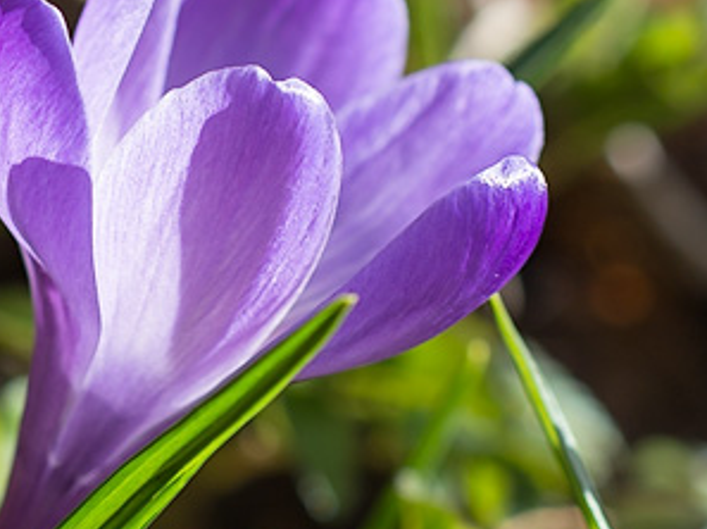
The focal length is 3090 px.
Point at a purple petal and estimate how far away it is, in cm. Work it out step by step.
Position in the image: (203, 241)
Edge pixels: (113, 451), (274, 84)
Size in the image = sqrt((274 - 113)^2 + (451 - 84)^2) = 401 px
True size ≈ 2.5 cm
Distance = focal length * true size / size in the image = 3090 * 2.5 / 401 = 19.3 cm
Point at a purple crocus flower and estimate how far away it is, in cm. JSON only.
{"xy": [224, 189], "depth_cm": 18.7}
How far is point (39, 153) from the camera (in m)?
0.186
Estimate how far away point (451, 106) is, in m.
0.203
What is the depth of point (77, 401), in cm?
20.2
